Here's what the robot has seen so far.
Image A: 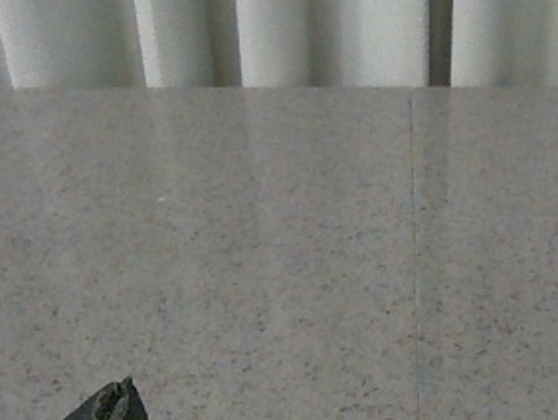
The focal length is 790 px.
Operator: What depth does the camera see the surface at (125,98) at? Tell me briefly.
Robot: Maybe 64.7 centimeters.
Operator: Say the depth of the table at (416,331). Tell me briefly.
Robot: Around 36.7 centimeters.
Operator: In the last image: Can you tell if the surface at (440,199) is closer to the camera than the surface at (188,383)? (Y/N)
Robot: N
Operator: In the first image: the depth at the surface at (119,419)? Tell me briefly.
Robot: That's 9.5 centimeters.
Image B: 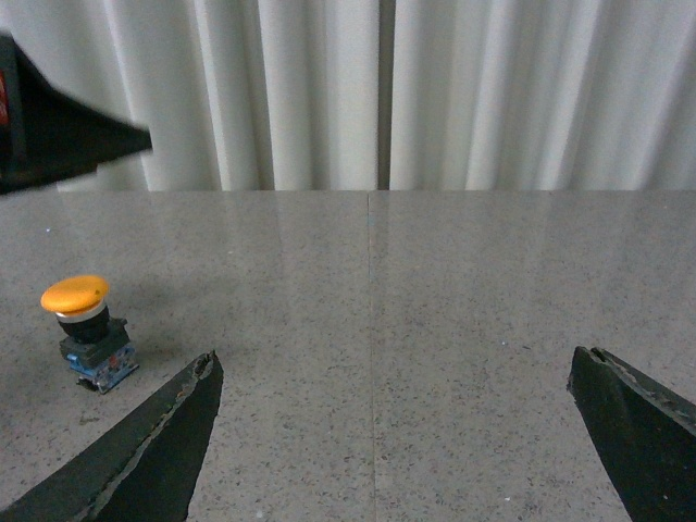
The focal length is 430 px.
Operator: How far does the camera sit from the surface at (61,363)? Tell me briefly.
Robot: Looks like 32.9 centimeters.
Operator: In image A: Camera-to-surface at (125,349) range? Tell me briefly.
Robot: I'd say 37.1 centimeters.
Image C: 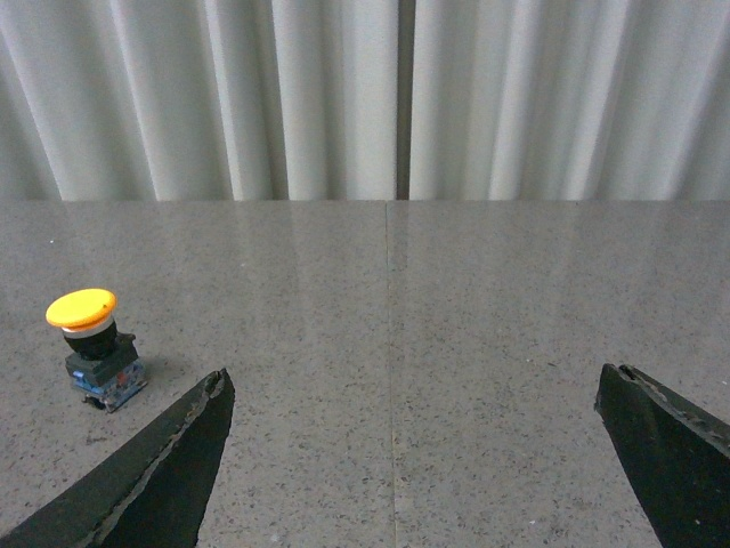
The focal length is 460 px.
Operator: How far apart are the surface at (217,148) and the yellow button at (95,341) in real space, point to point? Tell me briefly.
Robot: roughly 45.7 centimeters
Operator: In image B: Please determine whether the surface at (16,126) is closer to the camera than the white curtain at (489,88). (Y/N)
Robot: Y
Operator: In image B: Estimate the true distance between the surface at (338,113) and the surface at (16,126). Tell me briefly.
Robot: Best guess: 46.9 centimeters.
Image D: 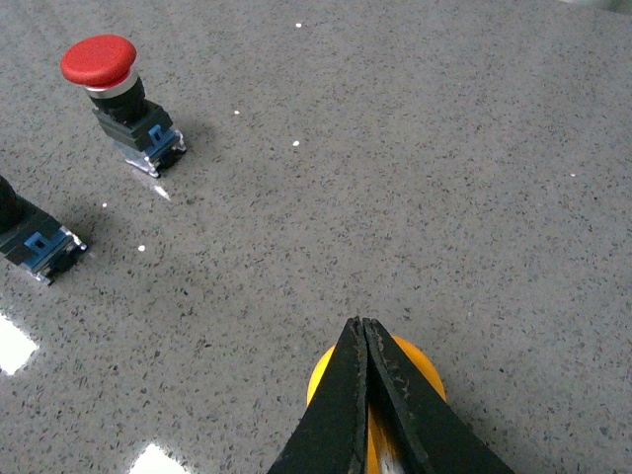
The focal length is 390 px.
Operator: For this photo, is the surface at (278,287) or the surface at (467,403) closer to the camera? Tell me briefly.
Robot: The closer one is the surface at (467,403).
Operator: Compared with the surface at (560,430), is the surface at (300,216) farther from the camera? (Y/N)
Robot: Y
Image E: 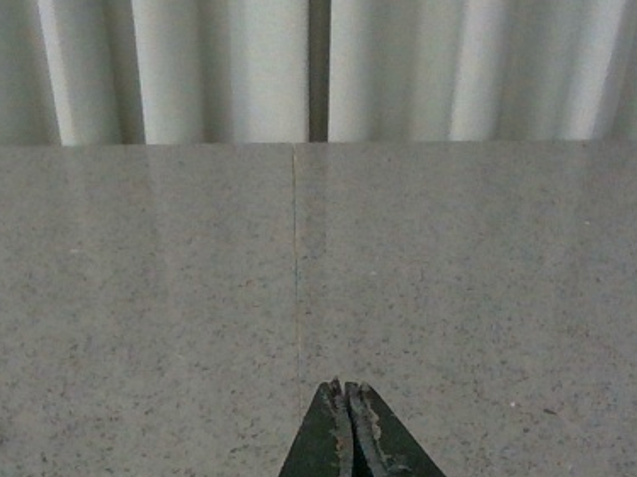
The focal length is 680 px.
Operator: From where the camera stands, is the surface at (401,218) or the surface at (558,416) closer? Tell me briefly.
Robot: It's the surface at (558,416).
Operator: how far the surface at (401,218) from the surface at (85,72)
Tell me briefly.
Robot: Best guess: 32.9 centimeters.
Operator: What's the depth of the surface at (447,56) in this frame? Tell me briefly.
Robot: Its depth is about 65.8 centimeters.
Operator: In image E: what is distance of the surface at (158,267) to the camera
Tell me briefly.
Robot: Somewhere near 44.8 centimeters.
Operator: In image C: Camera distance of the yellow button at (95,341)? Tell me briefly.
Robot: Maybe 27.8 centimeters.
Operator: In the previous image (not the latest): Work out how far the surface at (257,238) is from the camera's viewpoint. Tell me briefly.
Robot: Around 23.0 centimeters.
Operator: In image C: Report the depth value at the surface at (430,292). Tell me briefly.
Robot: Estimated at 43.8 centimeters.
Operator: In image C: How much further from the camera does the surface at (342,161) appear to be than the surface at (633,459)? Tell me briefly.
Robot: About 58.7 centimeters further away.
